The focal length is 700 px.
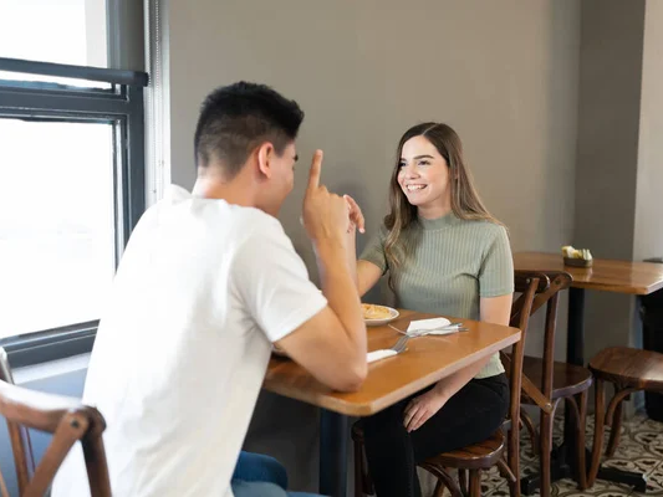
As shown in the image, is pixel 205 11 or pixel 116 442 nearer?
pixel 116 442

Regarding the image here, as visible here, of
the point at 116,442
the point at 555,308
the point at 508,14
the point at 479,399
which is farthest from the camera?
the point at 508,14

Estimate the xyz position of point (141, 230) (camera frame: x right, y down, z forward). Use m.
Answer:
(-0.37, -0.04, 1.36)

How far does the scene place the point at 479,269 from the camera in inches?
87.2

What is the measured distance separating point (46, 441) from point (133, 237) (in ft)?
2.00

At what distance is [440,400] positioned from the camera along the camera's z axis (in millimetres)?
1953

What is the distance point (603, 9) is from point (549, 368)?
2331mm

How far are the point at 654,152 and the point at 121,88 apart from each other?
326cm

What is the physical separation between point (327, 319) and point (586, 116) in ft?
10.8

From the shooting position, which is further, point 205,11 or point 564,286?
point 564,286

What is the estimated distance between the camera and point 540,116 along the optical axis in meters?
3.68

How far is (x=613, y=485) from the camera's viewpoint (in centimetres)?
304

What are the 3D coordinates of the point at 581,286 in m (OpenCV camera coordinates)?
(0.98, 0.15, 2.74)

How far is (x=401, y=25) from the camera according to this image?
105 inches

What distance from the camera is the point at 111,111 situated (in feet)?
6.00

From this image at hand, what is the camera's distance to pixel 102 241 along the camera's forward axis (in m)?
1.89

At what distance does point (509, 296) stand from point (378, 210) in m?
0.69

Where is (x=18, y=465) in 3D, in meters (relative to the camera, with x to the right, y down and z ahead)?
(-0.56, 0.39, 1.24)

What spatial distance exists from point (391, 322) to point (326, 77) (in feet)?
2.91

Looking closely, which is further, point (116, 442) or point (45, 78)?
point (45, 78)

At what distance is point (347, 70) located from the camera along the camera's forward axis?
2.43 m

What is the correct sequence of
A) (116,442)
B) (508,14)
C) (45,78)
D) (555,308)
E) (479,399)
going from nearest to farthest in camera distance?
(116,442) → (45,78) → (479,399) → (555,308) → (508,14)

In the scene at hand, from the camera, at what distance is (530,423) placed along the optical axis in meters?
2.92
